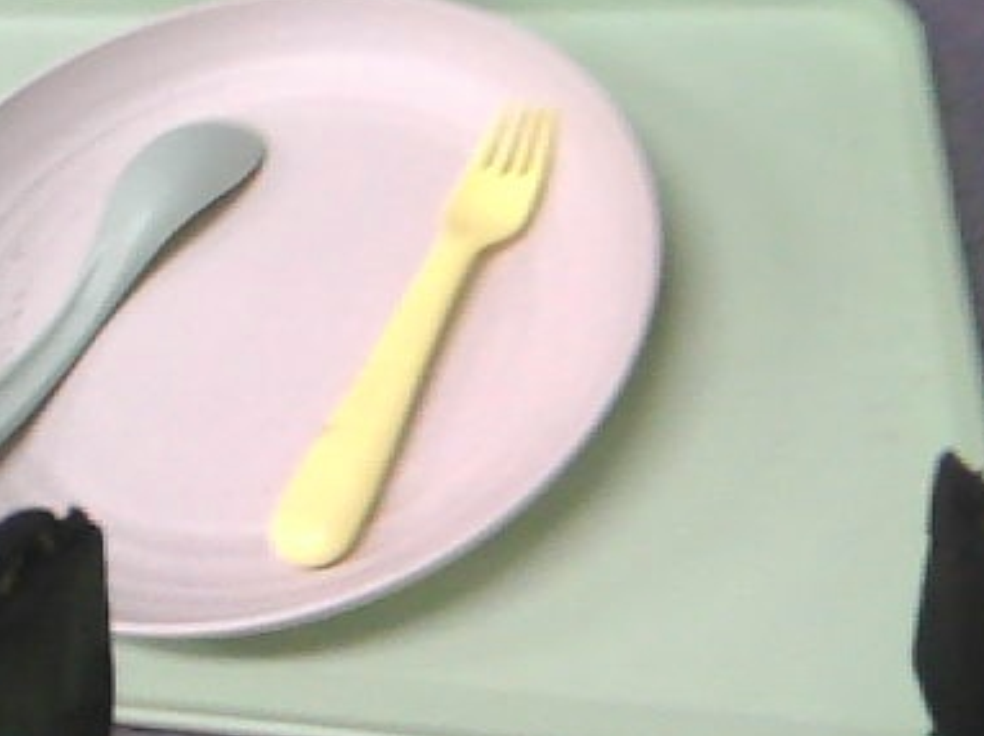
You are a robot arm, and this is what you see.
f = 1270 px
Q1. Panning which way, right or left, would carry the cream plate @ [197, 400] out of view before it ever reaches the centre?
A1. Right.

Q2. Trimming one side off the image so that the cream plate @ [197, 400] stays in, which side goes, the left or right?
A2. Right.

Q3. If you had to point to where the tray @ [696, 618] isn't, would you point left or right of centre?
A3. Left.

